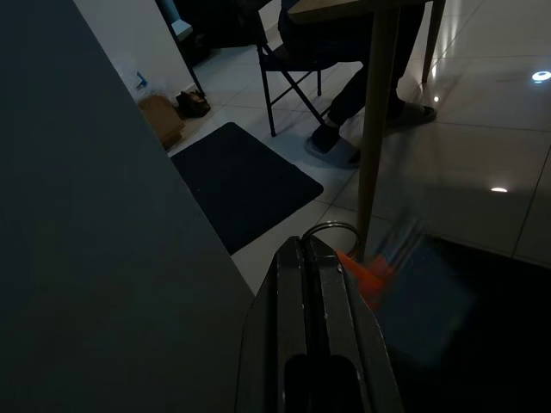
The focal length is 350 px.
- closest to lens, point x=318, y=315 or point x=187, y=298: Point x=318, y=315
- estimated depth of point x=111, y=234: 14 inches
- point x=371, y=178 to point x=318, y=315 straight line: 32 inches
- larger camera distance point x=293, y=255 or point x=327, y=335: Point x=293, y=255
- point x=312, y=185 depth beyond point x=371, y=178: 17 inches
- estimated 3D distance, point x=312, y=185 to point x=293, y=255: 48 inches
